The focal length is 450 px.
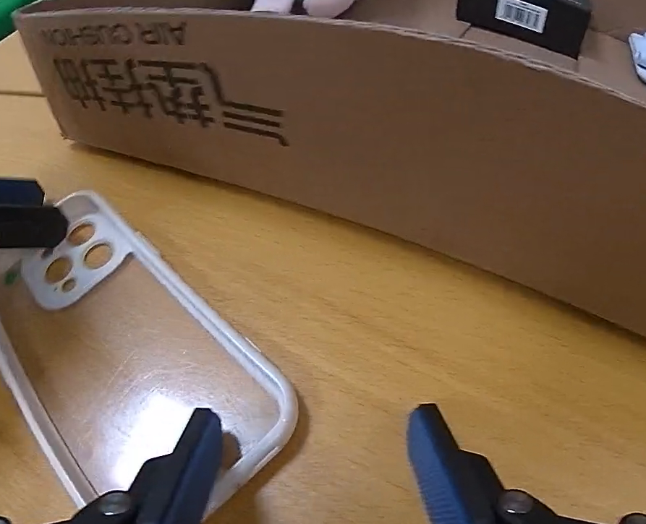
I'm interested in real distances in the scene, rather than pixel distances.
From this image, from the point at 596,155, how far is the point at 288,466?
0.394ft

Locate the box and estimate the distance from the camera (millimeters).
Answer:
(459, 160), 122 millimeters

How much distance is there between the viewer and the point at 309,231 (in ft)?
0.58

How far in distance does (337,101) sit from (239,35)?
36 millimetres

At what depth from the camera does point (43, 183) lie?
214 mm

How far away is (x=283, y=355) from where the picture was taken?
143mm

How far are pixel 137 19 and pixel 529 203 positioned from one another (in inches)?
5.56

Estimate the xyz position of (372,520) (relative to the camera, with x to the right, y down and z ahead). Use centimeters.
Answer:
(1.4, 7.1, 10.9)

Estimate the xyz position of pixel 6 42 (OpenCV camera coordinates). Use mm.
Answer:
(-415, -306, 434)

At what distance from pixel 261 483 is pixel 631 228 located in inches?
5.09

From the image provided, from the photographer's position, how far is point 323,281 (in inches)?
6.32

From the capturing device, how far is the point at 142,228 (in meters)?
0.18

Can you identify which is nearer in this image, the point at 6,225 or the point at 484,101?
the point at 484,101

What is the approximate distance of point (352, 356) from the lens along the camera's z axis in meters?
0.14

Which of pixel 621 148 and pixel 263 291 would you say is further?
pixel 263 291

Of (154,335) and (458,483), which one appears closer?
(458,483)

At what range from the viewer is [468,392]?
0.430ft

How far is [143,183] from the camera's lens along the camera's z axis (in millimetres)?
202
